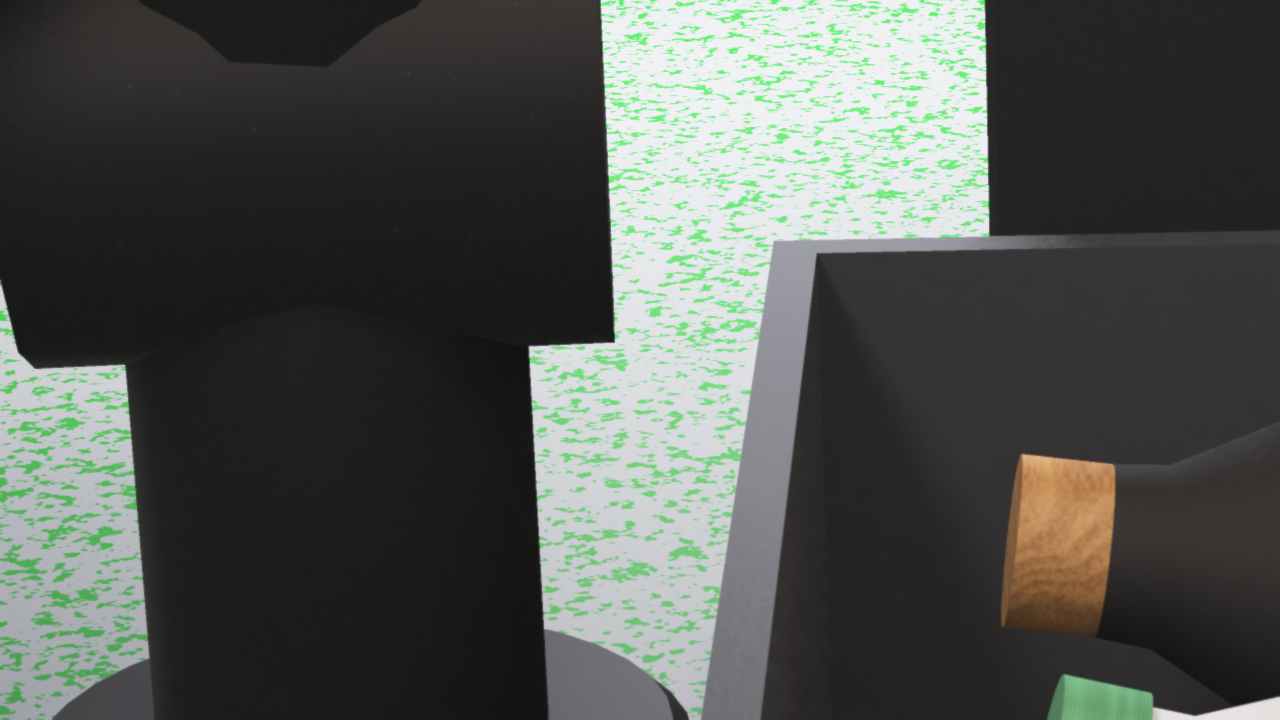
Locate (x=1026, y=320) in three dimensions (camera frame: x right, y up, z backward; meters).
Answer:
(0.079, 0.008, -0.949)

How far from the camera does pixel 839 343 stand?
95.4 cm

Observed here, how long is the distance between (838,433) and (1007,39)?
0.308 ft

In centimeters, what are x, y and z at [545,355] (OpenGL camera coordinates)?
(-2.6, 0.1, -127.4)

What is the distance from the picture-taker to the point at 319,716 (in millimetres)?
894

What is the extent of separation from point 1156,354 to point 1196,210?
6.4 cm

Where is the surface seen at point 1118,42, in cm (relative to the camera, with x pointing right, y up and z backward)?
(10.2, 6.8, -98.8)

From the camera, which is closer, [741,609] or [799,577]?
[741,609]

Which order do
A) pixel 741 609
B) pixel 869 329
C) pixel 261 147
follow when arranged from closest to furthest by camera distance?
pixel 741 609
pixel 261 147
pixel 869 329

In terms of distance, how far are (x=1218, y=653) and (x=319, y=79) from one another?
19.6 cm

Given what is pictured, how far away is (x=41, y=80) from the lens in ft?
2.77

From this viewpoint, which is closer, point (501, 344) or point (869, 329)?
point (501, 344)

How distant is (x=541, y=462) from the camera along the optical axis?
1191mm

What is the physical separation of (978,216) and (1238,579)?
0.61 meters

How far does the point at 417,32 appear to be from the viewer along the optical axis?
84.4 centimetres

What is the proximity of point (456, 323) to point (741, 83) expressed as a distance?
0.67 meters

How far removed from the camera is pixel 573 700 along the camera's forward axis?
3.113 ft

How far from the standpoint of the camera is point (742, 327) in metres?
1.29

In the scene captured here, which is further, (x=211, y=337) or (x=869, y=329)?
(x=869, y=329)

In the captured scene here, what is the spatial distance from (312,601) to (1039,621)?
0.531ft

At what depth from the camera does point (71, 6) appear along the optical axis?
84.6 centimetres

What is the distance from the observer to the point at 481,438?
35.07 inches

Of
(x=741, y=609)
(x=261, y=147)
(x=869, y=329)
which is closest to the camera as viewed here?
(x=741, y=609)
